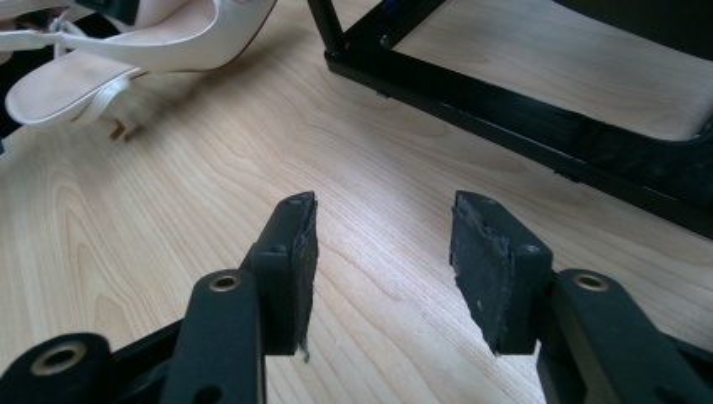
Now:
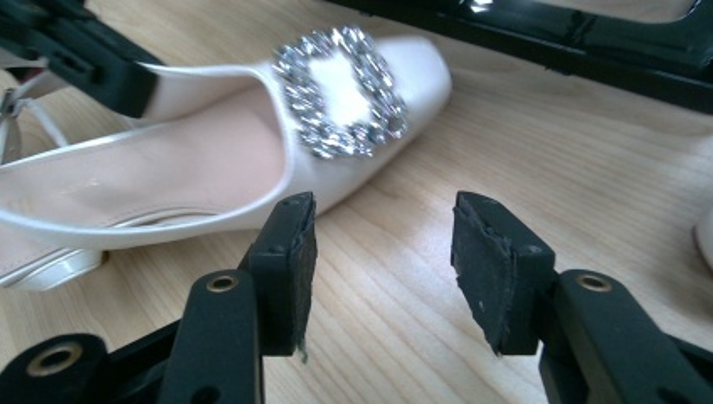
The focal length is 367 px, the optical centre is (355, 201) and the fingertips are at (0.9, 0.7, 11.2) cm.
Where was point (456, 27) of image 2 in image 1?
[465, 120]
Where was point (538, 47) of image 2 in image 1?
[546, 152]
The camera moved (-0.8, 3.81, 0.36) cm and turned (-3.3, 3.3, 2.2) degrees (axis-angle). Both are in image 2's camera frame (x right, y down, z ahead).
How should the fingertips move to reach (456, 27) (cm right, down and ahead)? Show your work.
Same point in image 1: (465, 120)
Lens distortion: small
With the camera's turn undone = (465, 120) rotated by (3.3, -3.3, -2.2) degrees = (440, 95)
Parallax in y = 95 - 27 = 68 px
Pixels from centre = 95 - 201 = -106 px
Depth = (focal length * move down - pixels from centre * move ahead) / parallax = (367 * 3.81 - (-106) * 0.36) / 68 = (1398.27 - (-38.16)) / 68 = 1436.43 / 68 = 21.1 cm
Right of the camera = (x - centre x) * depth / focal length = (456 - 355) * 21.1 / 367 = 5.8 cm
Down from the camera = (y - centre y) * depth / focal length = (27 - 201) * 21.1 / 367 = -10.0 cm
Offset = (right, down, depth) - fingertips = (5.8, -10.0, 21.1) - (0.9, 0.7, 11.2) = (4.9, -10.7, 9.9) cm
Between the fingers? no
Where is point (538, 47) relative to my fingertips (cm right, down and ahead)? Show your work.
Same point in image 1: (546, 152)
Lens distortion: small
With the camera's turn undone = (546, 152) rotated by (3.3, -3.3, -2.2) degrees = (519, 125)
Parallax in y = 125 - 47 = 78 px
Pixels from centre = 125 - 201 = -76 px
Depth = (focal length * move down - pixels from centre * move ahead) / parallax = (367 * 3.81 - (-76) * 0.36) / 78 = (1398.27 - (-27.36)) / 78 = 1425.63 / 78 = 18.3 cm
Right of the camera = (x - centre x) * depth / focal length = (538 - 355) * 18.3 / 367 = 9.1 cm
Down from the camera = (y - centre y) * depth / focal length = (47 - 201) * 18.3 / 367 = -7.7 cm
Offset = (right, down, depth) - fingertips = (9.1, -7.7, 18.3) - (0.9, 0.7, 11.2) = (8.2, -8.4, 7.1) cm
Between the fingers? no
